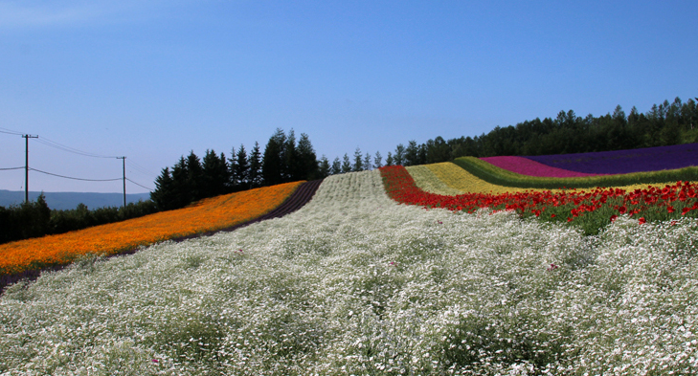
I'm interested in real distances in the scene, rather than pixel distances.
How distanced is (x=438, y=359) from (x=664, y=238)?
513cm

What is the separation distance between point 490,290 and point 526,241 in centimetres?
349

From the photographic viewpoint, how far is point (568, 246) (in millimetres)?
8422

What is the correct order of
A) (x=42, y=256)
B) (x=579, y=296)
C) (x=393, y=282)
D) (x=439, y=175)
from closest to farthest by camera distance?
(x=579, y=296) < (x=393, y=282) < (x=42, y=256) < (x=439, y=175)

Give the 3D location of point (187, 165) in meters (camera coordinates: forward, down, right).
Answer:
(58.12, -2.74, -20.54)

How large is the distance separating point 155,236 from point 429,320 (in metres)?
17.1

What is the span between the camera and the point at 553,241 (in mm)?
8840

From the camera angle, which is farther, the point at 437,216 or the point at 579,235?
the point at 437,216

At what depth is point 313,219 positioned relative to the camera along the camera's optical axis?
23459 millimetres

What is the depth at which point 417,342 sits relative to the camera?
4772mm

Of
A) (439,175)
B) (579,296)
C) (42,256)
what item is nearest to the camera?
(579,296)

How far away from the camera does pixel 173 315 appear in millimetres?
6714

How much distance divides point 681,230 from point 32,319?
11.1 metres

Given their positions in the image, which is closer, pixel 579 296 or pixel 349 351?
pixel 349 351

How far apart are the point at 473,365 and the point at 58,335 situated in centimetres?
617

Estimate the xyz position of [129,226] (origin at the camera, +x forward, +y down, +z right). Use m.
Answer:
(31.08, 2.65, -14.91)

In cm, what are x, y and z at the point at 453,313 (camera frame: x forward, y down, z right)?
(518, 147, 123)

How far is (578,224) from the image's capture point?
10.6 metres

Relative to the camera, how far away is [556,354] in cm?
463

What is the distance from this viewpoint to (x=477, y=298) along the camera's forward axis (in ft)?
19.6

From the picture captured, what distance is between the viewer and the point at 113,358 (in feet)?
18.2

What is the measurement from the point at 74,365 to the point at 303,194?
129 ft

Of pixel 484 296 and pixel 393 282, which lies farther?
pixel 393 282
